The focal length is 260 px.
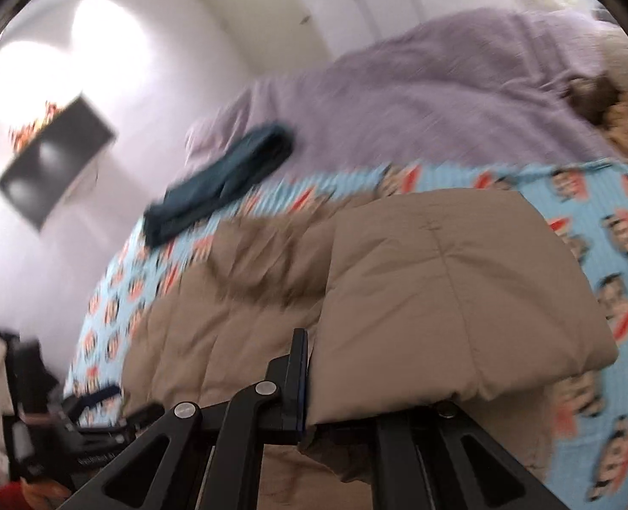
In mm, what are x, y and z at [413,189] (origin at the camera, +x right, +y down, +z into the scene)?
(140, -94, 345)

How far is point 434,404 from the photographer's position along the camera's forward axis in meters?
0.061

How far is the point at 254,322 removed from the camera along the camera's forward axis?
0.264 meters

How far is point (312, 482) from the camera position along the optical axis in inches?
6.17

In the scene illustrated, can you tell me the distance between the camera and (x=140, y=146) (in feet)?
4.247

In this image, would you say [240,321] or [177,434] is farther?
[240,321]

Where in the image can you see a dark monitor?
[59, 159]

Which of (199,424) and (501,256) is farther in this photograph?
(501,256)

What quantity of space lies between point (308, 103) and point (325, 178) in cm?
39.4

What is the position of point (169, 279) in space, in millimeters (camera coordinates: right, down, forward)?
(-286, 45, 461)

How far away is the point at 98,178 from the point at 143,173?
0.318 m

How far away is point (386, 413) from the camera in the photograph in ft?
0.193

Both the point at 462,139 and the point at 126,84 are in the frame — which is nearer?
the point at 462,139

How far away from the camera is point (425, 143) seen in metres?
0.409

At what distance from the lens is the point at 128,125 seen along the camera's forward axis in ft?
3.925

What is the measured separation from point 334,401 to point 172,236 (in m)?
0.609

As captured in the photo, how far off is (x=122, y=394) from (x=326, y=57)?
2.481 metres

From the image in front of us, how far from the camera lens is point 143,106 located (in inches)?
49.75
